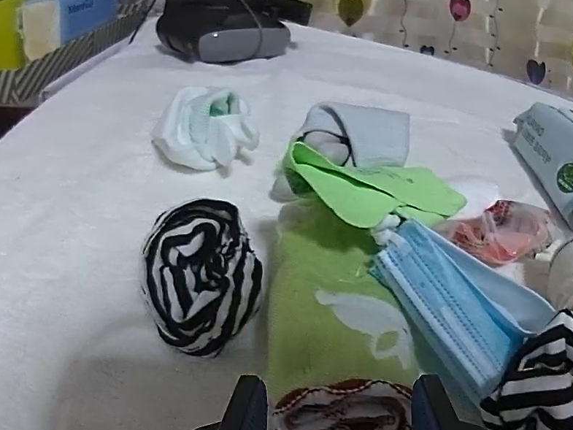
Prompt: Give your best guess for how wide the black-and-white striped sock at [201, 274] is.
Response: That'd be about 2.0 in.

